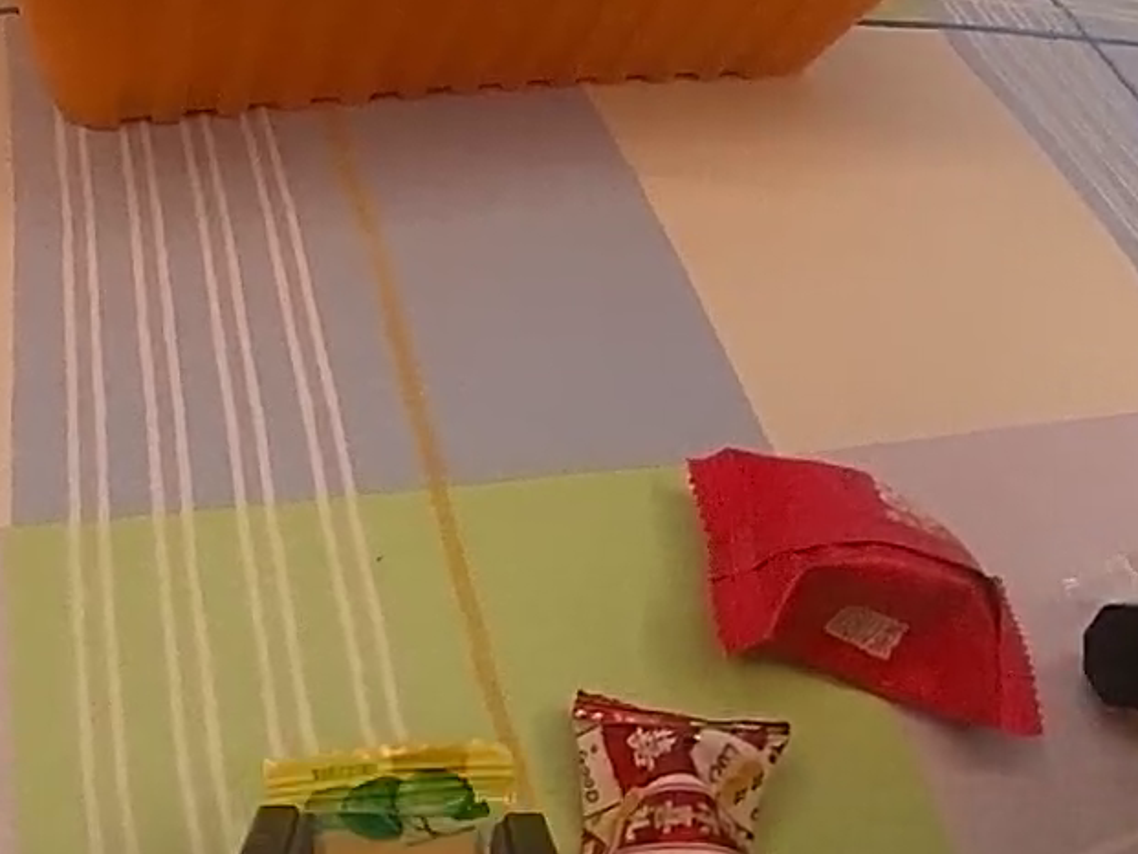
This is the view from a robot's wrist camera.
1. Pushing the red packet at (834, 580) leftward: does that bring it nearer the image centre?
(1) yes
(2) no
1
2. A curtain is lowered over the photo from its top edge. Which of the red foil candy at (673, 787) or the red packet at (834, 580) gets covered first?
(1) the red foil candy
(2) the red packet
2
